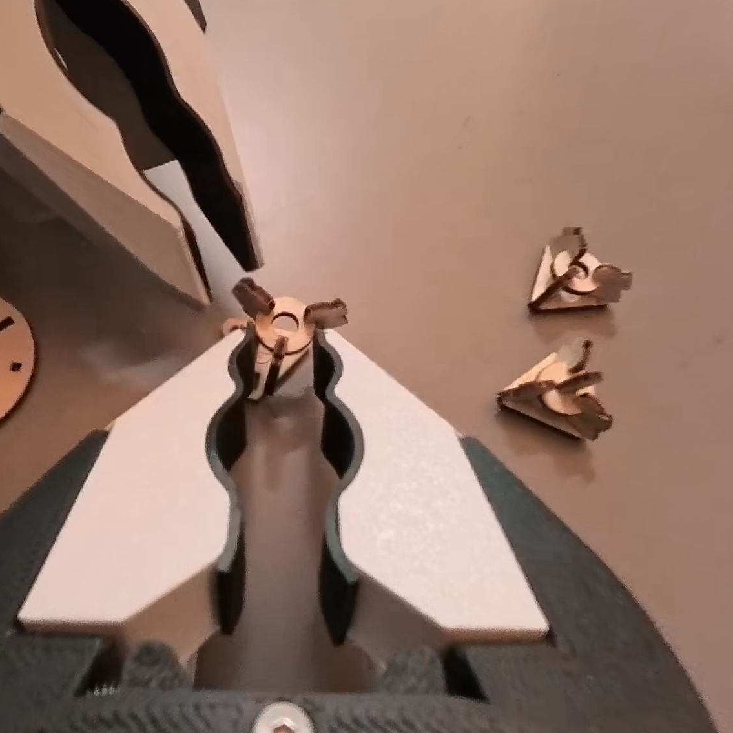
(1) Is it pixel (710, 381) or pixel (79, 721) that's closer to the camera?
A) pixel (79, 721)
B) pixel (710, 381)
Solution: A
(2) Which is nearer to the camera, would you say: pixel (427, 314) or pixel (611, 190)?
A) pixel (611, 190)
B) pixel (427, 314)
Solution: B
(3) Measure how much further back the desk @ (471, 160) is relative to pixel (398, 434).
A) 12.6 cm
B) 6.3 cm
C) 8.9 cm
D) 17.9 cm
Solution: A
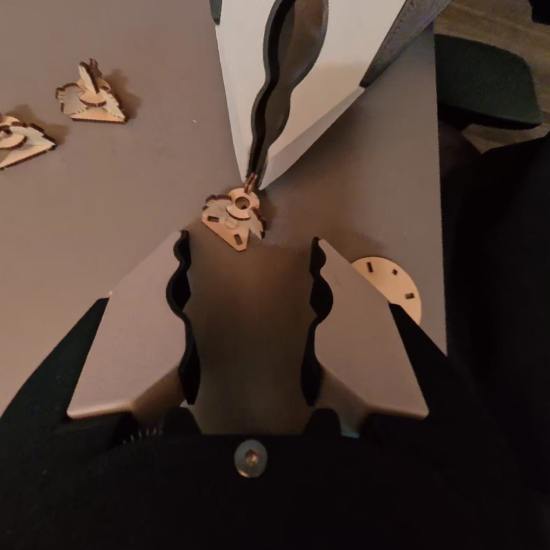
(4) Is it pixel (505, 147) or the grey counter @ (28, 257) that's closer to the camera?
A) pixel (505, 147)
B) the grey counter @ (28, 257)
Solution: B
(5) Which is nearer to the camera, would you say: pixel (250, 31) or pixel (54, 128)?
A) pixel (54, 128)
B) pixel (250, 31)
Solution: B
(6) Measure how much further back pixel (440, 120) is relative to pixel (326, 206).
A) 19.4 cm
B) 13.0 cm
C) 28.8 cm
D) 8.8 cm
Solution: B
